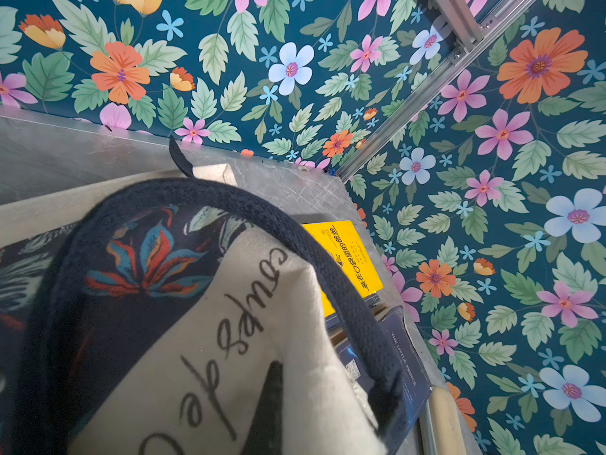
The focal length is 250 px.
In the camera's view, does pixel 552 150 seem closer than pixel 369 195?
Yes

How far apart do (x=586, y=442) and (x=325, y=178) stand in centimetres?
68.1

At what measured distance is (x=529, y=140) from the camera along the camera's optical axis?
1.648 ft

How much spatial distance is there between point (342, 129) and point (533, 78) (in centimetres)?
35.7

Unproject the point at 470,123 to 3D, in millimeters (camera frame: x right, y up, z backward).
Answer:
(357, 209, -565)

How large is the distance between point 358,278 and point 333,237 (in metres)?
0.081

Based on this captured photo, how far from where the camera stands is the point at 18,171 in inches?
10.85

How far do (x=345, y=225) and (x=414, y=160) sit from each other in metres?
0.278

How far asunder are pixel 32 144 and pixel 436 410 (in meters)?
0.702

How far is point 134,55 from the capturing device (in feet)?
1.096

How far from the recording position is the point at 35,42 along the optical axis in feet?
0.922

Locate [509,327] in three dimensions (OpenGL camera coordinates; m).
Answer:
(0.415, -0.188, -0.533)

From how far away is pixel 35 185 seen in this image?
0.916 feet

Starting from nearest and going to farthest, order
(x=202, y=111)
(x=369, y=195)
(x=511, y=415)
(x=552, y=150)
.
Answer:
(x=202, y=111) → (x=552, y=150) → (x=511, y=415) → (x=369, y=195)

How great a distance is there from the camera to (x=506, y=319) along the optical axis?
1.759 ft

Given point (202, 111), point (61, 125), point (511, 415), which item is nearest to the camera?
point (61, 125)

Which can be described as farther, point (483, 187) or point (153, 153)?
point (483, 187)

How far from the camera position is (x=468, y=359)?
585 mm

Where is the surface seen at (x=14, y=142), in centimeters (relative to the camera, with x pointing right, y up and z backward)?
(-35.0, 9.6, -28.8)

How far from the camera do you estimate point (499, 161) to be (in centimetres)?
53.5

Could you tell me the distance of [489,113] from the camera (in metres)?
0.542

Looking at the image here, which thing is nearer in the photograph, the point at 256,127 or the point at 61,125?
the point at 61,125

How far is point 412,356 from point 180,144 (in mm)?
534
